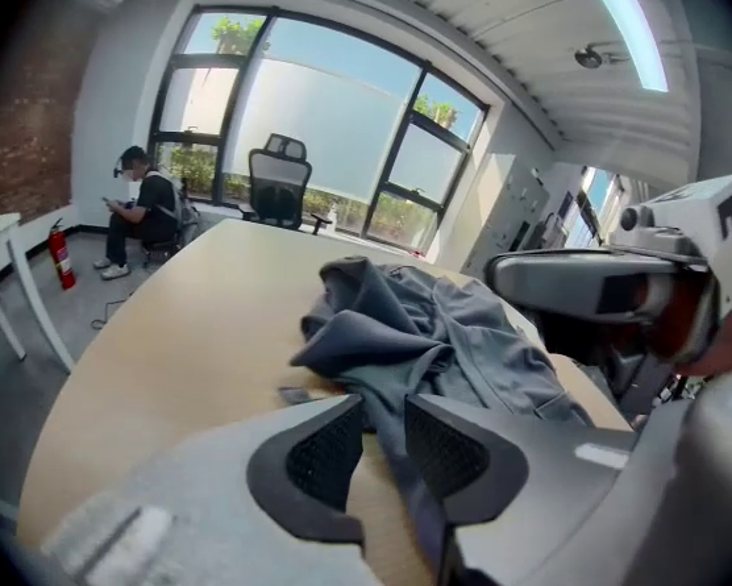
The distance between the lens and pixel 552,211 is 2310 mm.
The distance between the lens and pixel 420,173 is 2074 mm.
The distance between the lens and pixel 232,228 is 446 mm.
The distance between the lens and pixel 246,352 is 188 mm.
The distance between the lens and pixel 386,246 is 2334 mm.
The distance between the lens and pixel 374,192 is 2069 mm.
